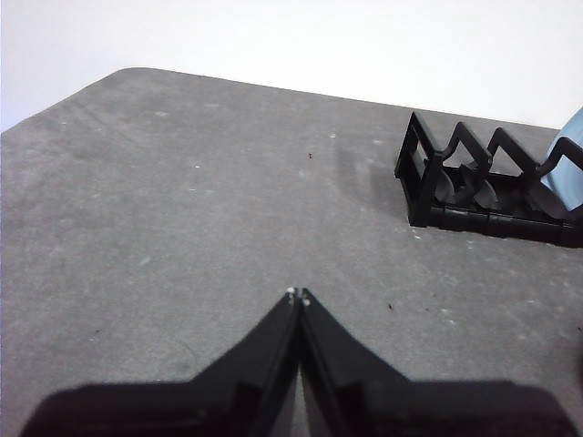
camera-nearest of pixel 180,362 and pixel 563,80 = pixel 180,362
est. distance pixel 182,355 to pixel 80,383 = 0.055 meters
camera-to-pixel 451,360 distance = 0.272 meters
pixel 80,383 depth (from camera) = 0.228 meters
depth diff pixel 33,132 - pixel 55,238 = 0.143 meters
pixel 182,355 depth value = 0.250 meters
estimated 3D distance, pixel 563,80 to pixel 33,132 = 0.789 meters
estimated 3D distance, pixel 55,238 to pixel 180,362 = 0.160 meters
